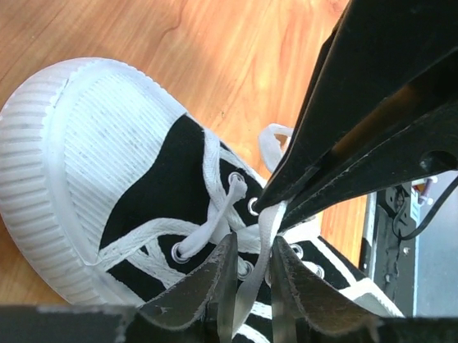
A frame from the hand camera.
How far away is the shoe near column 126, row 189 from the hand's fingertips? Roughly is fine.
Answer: The shoe near column 126, row 189 is 2 inches away.
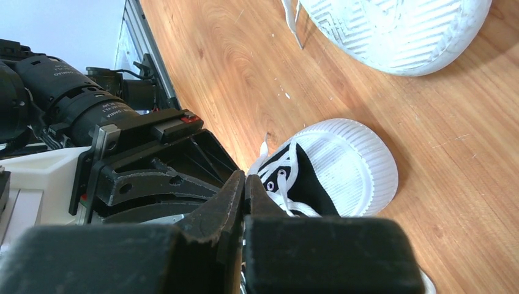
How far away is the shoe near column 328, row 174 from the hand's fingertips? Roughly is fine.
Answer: The shoe near column 328, row 174 is 3 inches away.
